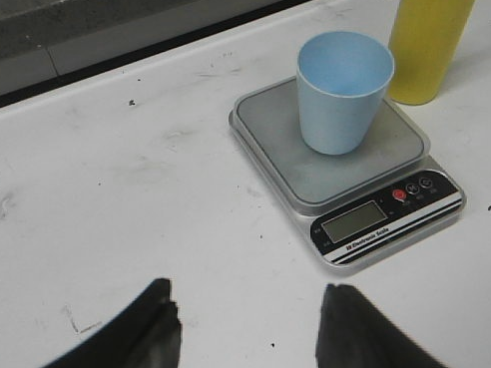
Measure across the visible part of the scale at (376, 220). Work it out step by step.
True span ≈ 14.7 cm
Opposite edges: (282, 202), (409, 118)
Span in the image = √((409 − 282)² + (202 − 118)²) = 152 px
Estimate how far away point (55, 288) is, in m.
0.405
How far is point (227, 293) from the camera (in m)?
0.401
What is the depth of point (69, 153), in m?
0.488
